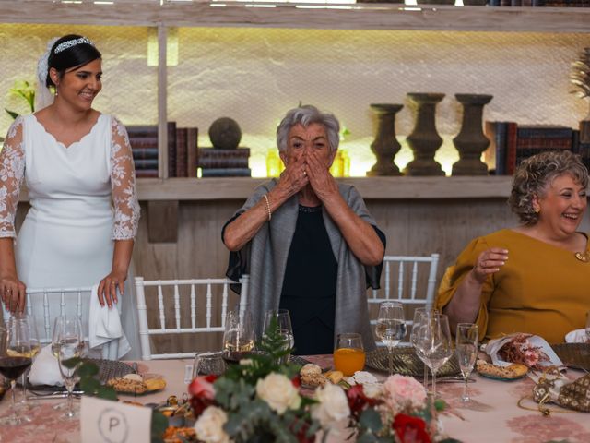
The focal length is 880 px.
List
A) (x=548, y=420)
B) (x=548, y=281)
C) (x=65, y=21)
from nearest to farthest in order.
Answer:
1. (x=548, y=420)
2. (x=548, y=281)
3. (x=65, y=21)

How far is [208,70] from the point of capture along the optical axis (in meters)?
3.70

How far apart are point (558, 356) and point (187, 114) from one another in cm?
204

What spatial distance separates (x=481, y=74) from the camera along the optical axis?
3.92 meters

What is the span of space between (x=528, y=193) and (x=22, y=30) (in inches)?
83.0

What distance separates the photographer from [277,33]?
3.71 m

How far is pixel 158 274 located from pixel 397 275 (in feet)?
3.47

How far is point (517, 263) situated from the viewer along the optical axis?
2637mm

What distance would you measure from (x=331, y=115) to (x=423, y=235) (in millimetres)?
1290

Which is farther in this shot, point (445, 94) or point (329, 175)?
point (445, 94)

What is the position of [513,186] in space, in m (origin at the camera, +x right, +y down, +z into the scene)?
(0.68, -0.11, 2.75)

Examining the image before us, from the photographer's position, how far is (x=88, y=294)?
279 centimetres

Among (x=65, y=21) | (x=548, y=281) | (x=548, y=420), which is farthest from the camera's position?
(x=65, y=21)

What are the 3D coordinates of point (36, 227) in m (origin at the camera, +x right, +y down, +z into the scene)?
(-0.85, 0.02, 2.91)

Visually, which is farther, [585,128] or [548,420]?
[585,128]

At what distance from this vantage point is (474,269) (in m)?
2.48

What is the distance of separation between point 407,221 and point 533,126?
26.6 inches

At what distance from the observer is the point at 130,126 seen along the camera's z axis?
3.49 m

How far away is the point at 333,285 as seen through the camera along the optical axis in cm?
271

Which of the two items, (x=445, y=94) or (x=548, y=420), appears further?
(x=445, y=94)

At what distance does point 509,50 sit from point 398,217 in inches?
35.1

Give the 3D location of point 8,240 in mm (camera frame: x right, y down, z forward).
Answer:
(-907, 60, 2801)

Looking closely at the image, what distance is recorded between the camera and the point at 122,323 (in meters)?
2.88
